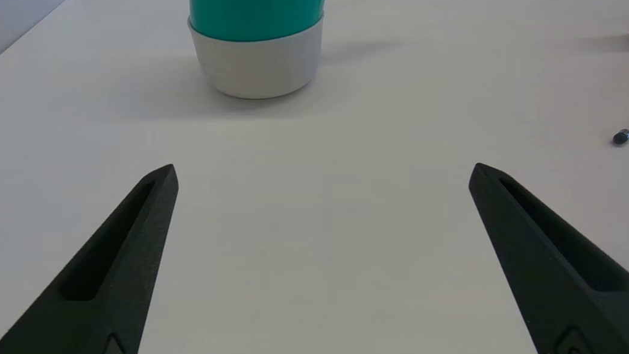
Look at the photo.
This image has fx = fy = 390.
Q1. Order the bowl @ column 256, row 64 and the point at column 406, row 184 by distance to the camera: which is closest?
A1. point at column 406, row 184

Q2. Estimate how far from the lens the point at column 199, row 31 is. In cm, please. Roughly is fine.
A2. 31

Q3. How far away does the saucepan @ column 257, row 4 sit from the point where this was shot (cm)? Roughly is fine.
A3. 28

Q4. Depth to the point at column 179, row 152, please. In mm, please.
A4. 291

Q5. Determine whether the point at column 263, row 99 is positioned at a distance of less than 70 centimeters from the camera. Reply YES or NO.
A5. YES

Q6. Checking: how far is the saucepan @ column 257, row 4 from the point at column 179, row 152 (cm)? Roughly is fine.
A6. 12

